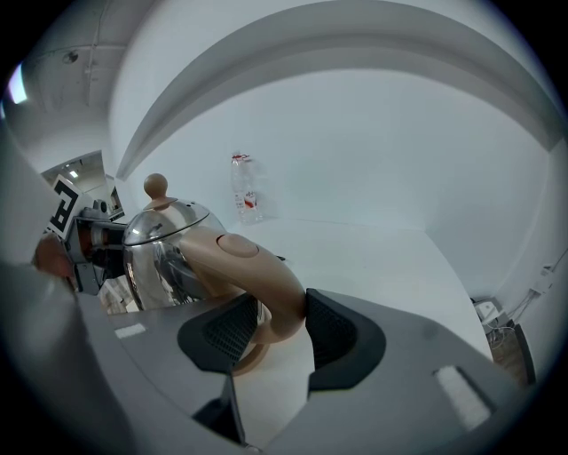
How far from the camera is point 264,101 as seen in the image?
36.5cm

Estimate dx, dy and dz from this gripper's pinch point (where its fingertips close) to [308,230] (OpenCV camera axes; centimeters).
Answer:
(9.0, -3.7, 35.7)

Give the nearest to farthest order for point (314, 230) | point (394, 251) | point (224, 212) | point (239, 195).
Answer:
point (394, 251) < point (314, 230) < point (239, 195) < point (224, 212)

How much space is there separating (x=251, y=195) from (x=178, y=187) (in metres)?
0.704

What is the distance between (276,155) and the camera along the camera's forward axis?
45.2cm

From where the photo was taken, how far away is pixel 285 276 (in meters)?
0.085

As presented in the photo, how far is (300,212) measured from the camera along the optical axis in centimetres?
52.4

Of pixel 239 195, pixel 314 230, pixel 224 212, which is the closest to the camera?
pixel 314 230

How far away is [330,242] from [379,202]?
0.701 ft

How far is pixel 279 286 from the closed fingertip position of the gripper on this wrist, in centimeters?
3.1

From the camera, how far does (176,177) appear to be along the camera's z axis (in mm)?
760

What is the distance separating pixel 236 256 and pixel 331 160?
1.388 feet

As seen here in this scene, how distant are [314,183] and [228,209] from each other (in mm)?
470

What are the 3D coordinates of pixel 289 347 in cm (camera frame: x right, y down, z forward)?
(0.8, 20.2, 17.7)

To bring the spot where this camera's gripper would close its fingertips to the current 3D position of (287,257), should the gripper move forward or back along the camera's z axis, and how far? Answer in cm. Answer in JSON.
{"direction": "forward", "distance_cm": 26.1}

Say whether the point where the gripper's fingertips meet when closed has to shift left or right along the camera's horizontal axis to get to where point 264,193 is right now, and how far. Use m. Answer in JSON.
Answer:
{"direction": "left", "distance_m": 0.080}

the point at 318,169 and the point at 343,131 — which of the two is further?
the point at 318,169

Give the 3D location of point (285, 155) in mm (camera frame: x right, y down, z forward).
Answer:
(2, -249, 438)

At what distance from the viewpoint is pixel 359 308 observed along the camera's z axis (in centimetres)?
6.2

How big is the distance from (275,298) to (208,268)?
1.83 inches

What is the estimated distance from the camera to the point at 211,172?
0.609m

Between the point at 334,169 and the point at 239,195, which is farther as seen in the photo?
the point at 239,195

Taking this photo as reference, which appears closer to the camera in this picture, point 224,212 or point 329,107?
point 329,107

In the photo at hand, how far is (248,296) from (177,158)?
0.997 meters

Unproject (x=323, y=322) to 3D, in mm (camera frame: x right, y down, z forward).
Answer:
(24, 59, 71)

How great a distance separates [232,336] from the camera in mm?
64

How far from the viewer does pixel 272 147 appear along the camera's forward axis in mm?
443
